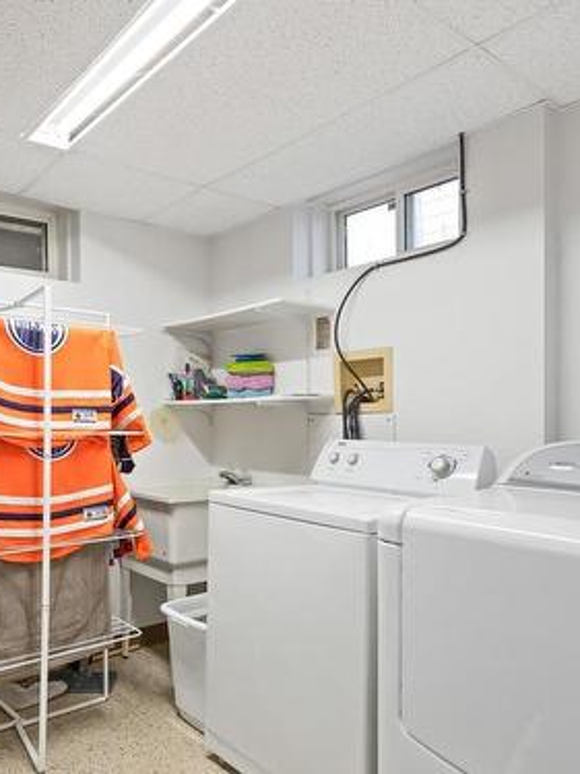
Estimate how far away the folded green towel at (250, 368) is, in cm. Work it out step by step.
Opposite edges: (226, 369), (274, 367)
True size ~ 23.9 cm
Size in the image = sqrt((274 - 226)**2 + (369 - 367)**2) = 48 px
Focal length ~ 570 px
Depth = focal length * true size / size in the image = 570 * 23.9 / 48 = 283.8 cm
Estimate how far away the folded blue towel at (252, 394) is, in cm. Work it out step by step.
Opposite edges: (226, 394), (273, 394)
True size ~ 23.3 cm
Size in the image = 273 - 226 = 47 px
Depth = focal length * true size / size in the image = 570 * 23.3 / 47 = 282.6 cm
